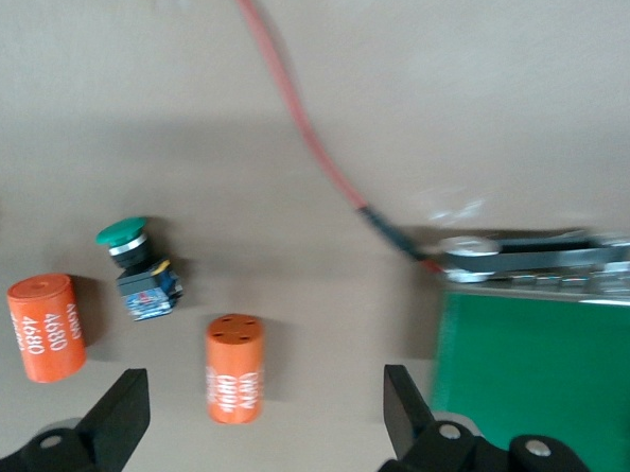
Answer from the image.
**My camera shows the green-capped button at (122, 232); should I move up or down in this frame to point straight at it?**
up

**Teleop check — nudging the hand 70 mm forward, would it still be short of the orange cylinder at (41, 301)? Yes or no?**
Yes.

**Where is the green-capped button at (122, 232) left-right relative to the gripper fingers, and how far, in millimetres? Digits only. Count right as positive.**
-119

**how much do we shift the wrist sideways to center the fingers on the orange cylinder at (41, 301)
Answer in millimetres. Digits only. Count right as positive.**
-189

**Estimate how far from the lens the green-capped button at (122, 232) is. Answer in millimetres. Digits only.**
308

